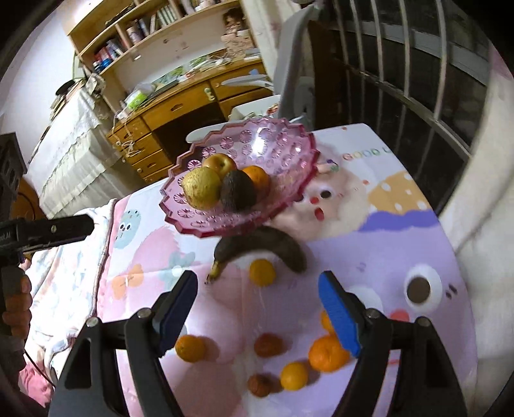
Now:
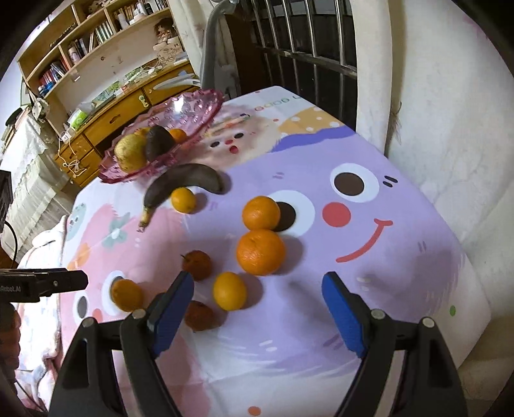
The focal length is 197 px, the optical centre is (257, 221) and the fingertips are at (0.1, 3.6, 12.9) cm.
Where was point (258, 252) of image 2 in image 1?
[329, 362]
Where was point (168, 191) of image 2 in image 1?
[243, 249]
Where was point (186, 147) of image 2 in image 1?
[272, 211]
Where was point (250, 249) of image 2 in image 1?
[323, 357]
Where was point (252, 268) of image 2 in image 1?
[320, 369]
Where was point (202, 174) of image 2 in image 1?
[286, 248]
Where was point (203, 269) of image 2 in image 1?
[271, 347]
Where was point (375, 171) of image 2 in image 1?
[444, 279]
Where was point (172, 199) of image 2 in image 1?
[251, 269]
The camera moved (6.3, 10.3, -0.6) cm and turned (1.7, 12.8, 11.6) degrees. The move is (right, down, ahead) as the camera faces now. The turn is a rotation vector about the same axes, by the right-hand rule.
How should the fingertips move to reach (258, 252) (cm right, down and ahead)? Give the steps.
Match in image 1: (329, 362)
Lens distortion: too large to triangulate
Depth: about 16.5 cm
Right of the camera = (x - centre x) * depth / focal length = (258 - 257) * 16.5 / 197 = 0.1 cm
Down from the camera = (y - centre y) * depth / focal length = (252 - 221) * 16.5 / 197 = 2.6 cm
From the fingertips = (right, down, depth) - fingertips = (0.1, 2.6, 16.5) - (0.1, 3.6, 12.9) = (0.0, -1.0, 3.6) cm
Between the fingers? no
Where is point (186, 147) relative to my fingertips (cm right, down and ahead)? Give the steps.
Match in image 1: (272, 211)
Lens distortion: too large to triangulate
Depth: about 25.3 cm
Right of the camera: about -10.2 cm
Down from the camera: about -10.5 cm
From the fingertips = (right, down, depth) - fingertips = (-10.2, -10.5, 25.3) - (0.1, 3.6, 12.9) = (-10.3, -14.1, 12.4) cm
Between the fingers? no
